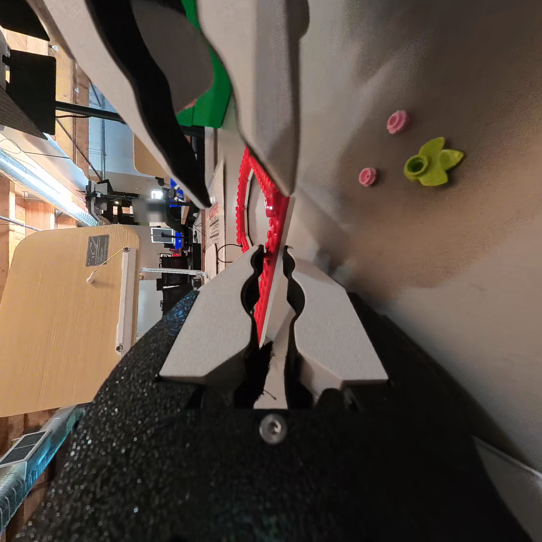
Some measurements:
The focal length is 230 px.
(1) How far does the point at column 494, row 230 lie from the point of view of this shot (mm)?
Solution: 64
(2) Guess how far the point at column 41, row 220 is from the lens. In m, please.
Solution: 4.447
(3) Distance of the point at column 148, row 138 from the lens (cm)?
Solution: 8.8
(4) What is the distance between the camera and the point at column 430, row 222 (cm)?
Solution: 8.0
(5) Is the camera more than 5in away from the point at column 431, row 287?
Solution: no
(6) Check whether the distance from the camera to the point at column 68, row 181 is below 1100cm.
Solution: yes
